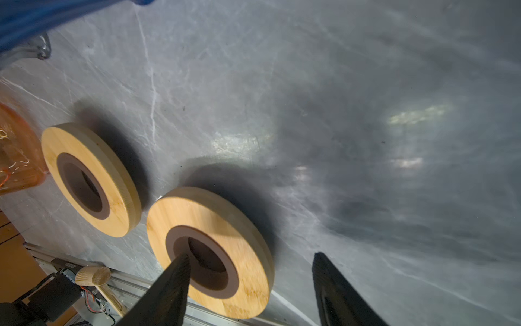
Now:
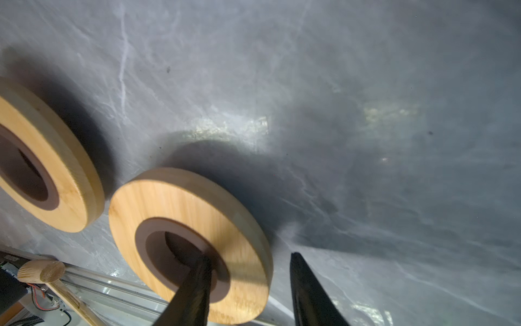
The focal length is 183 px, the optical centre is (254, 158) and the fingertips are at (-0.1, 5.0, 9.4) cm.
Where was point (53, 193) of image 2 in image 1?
[106, 205]
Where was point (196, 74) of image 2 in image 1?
[203, 110]
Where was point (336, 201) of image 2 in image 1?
[320, 203]
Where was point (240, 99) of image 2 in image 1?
[236, 125]
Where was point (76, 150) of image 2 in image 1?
[122, 172]
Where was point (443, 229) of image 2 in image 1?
[416, 225]
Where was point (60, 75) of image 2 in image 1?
[111, 117]
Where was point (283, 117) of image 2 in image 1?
[269, 137]
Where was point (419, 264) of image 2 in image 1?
[403, 258]
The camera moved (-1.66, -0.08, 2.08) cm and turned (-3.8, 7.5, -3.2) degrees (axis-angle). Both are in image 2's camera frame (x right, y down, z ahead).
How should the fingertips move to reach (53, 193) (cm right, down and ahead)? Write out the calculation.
Match in image 1: (106, 205)
Lens distortion: small
Corrected for the turn = (106, 205) rotated by (3.8, -7.5, 3.2) degrees = (62, 187)
Shift in x = 62 - 53 = 9 px, too small to triangulate
Depth by eye ≈ 11.3 cm
Right of the camera = (x - centre x) * depth / focal length = (53 - 254) * 11.3 / 183 = -12.4 cm
Down from the camera = (y - centre y) * depth / focal length = (193 - 158) * 11.3 / 183 = 2.2 cm
Offset = (right, down, depth) - fingertips = (-12.4, 2.2, 11.3) - (-0.1, 5.0, 9.4) = (-12.3, -2.8, 1.9) cm
Between the fingers? no
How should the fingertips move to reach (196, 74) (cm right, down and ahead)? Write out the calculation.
Match in image 1: (203, 110)
Lens distortion: small
Corrected for the turn = (203, 110) rotated by (3.8, -7.5, 3.2) degrees = (178, 90)
Shift in x = 178 - 196 = -18 px
Pixels from centre = 178 - 254 = -76 px
Depth = (focal length * move right - pixels from centre * move ahead) / shift = (183 * (-1.66) - (-76) * 2.08) / (-18) = (-303.78 - (-158.08)) / (-18) = -145.7 / (-18) = 8.1 cm
Right of the camera ≈ -2.6 cm
Down from the camera ≈ -3.5 cm
Offset = (right, down, depth) - fingertips = (-2.6, -3.5, 8.1) - (-0.1, 5.0, 9.4) = (-2.5, -8.5, -1.3) cm
Between the fingers? no
